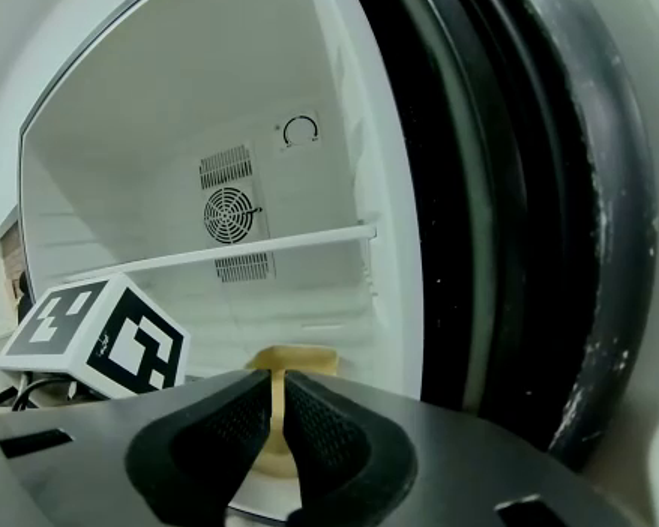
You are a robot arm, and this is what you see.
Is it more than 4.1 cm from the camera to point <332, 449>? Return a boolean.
True

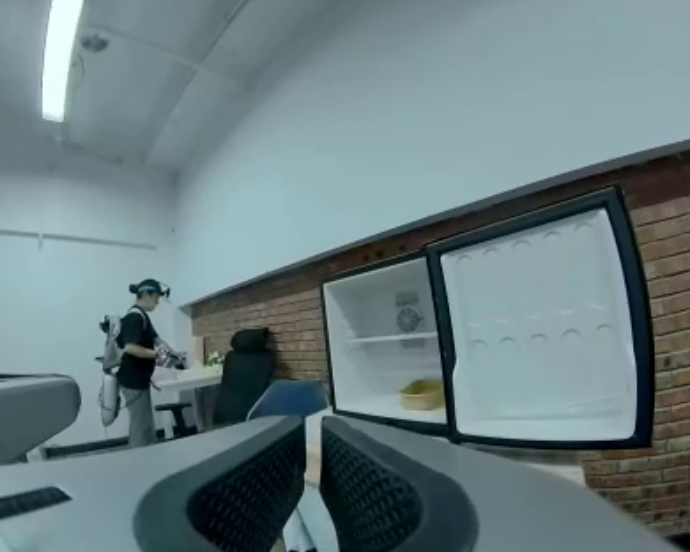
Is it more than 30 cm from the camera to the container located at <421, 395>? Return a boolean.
True

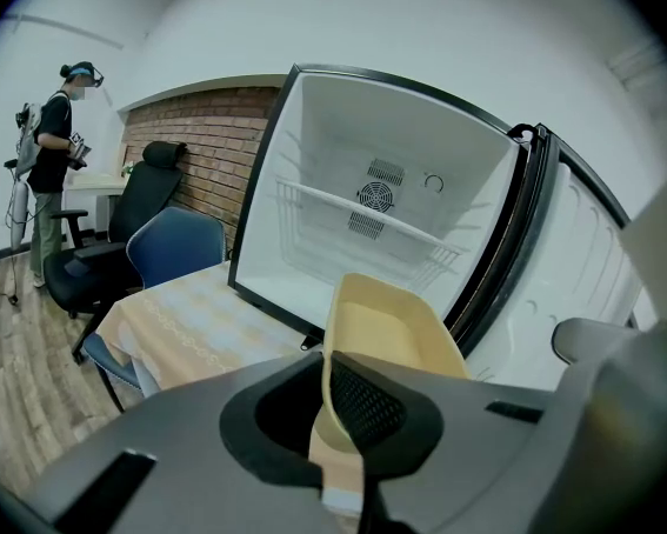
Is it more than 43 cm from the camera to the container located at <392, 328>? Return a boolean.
False

